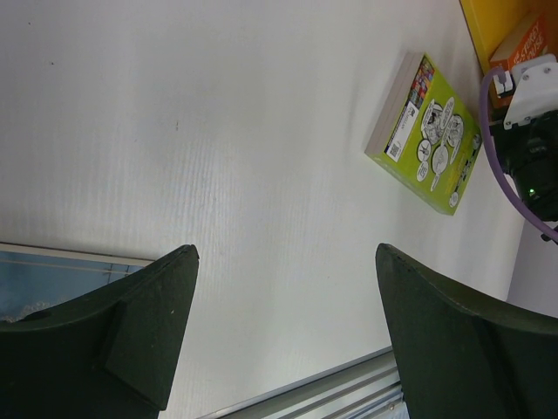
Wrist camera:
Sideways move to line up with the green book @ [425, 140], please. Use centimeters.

The left-right offset of the green book @ [425, 140] with respect to the end effector is 16.9 cm to the right.

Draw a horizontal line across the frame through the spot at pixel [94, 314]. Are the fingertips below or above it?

In the frame, the fingertips are above the spot at pixel [94, 314].

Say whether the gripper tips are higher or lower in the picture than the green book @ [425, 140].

The gripper tips are lower in the picture.

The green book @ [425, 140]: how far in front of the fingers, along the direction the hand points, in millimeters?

The approach depth from the fingertips to the green book @ [425, 140] is about 251 mm.

